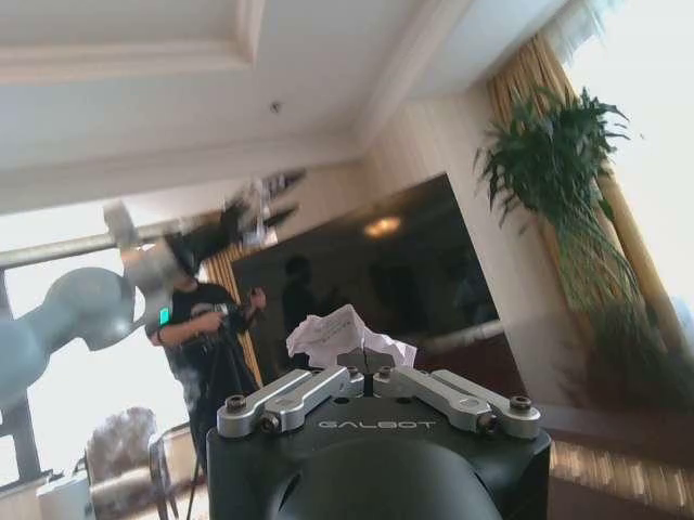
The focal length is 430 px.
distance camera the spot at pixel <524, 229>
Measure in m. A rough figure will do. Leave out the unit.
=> 2.6
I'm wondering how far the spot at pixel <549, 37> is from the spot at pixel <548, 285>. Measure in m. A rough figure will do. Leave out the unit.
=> 1.4
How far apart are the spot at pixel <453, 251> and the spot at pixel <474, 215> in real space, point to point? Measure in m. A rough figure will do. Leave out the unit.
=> 0.7
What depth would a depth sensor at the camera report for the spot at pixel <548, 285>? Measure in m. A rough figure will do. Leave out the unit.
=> 2.6
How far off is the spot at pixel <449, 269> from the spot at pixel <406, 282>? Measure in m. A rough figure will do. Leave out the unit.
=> 0.2
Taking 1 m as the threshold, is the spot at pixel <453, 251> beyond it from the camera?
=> Yes
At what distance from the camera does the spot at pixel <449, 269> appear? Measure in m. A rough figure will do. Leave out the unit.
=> 1.9
